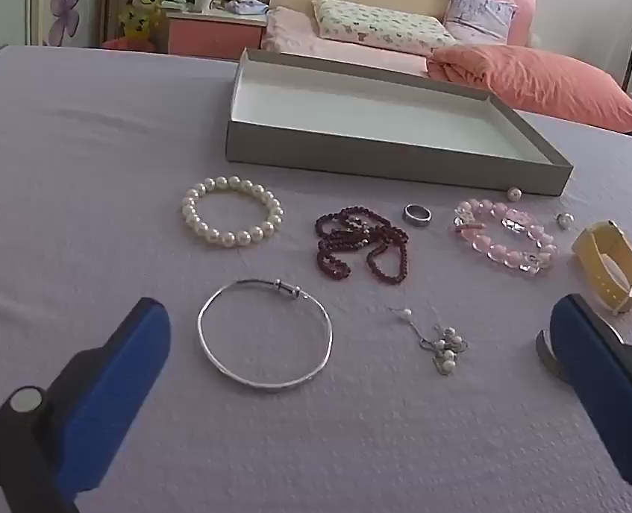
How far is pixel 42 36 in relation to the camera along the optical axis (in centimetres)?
131.6

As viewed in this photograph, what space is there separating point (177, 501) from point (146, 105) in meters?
0.363

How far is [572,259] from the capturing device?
0.332 metres

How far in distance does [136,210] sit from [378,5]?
2.222 metres

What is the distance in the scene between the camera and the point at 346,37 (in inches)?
70.16

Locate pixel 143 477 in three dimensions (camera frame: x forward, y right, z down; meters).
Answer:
(0.164, -0.071, 0.093)

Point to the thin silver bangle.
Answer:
[265, 335]

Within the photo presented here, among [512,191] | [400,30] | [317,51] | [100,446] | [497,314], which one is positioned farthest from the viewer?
[400,30]

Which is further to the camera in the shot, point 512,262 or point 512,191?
point 512,191

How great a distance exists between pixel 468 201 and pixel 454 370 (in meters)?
0.185

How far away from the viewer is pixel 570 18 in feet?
7.409

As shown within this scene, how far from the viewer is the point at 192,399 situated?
0.198 metres

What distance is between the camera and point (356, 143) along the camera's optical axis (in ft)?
1.157

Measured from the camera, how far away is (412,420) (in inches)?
8.18

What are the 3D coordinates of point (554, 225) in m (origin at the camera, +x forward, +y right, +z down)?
(0.368, 0.210, -0.022)

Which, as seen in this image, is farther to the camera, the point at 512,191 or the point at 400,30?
the point at 400,30

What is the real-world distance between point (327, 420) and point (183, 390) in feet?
0.217

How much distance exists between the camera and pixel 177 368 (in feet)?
0.684
